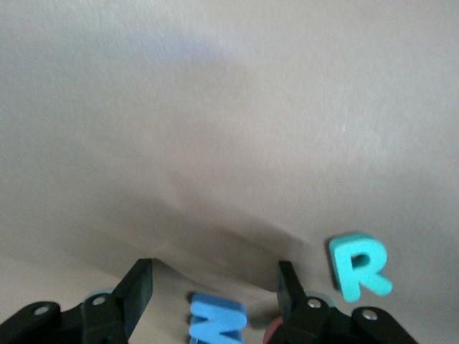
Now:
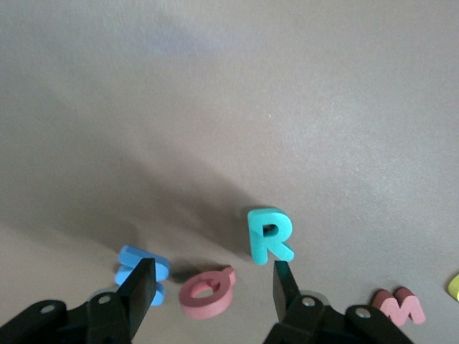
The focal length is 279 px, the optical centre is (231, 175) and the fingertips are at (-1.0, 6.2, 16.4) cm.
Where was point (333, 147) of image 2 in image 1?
[427, 154]
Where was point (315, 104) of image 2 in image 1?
[398, 105]
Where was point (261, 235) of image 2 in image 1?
[350, 267]
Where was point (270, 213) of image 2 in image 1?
[358, 241]
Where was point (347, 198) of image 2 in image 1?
[456, 214]
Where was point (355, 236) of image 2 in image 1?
out of view
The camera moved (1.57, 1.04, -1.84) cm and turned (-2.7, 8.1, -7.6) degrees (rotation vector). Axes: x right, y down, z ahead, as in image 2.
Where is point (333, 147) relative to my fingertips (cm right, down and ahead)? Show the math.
Same point in image 1: (427, 154)
Lens distortion: small
With the camera's turn undone = (427, 154) rotated by (2.7, -8.1, 7.6) degrees = (375, 165)
Disparity in x = 375 - 333 = 42 px
Pixels from centre = 375 - 231 = 144 px
Depth = (focal length * move right - pixels from centre * move ahead) / disparity = (279 * 1.57 - 144 * (-1.84)) / 42 = (438.03 - (-264.96)) / 42 = 702.99 / 42 = 16.7 cm
Right of the camera = (x - centre x) * depth / focal length = (333 - 231) * 16.7 / 279 = 6.1 cm
Down from the camera = (y - centre y) * depth / focal length = (147 - 175) * 16.7 / 279 = -1.7 cm
From the fingertips = (right, down, depth) - fingertips = (6.1, -1.7, 16.7) - (-1.0, 6.2, 16.4) = (7.1, -7.9, 0.3) cm
Between the fingers? no
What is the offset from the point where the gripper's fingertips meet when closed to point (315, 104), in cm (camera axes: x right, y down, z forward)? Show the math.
Same point in image 1: (398, 105)
Lens distortion: small
With the camera's turn undone = (398, 105) rotated by (2.7, -8.1, 7.6) degrees = (358, 115)
Disparity in x = 358 - 315 = 43 px
Pixels from centre = 358 - 231 = 127 px
Depth = (focal length * move right - pixels from centre * move ahead) / disparity = (279 * 1.57 - 127 * (-1.84)) / 43 = (438.03 - (-233.68)) / 43 = 671.71 / 43 = 15.6 cm
Right of the camera = (x - centre x) * depth / focal length = (315 - 231) * 15.6 / 279 = 4.7 cm
Down from the camera = (y - centre y) * depth / focal length = (104 - 175) * 15.6 / 279 = -4.0 cm
From the fingertips = (right, down, depth) - fingertips = (4.7, -4.0, 15.6) - (-1.0, 6.2, 16.4) = (5.7, -10.2, -0.8) cm
Between the fingers? no
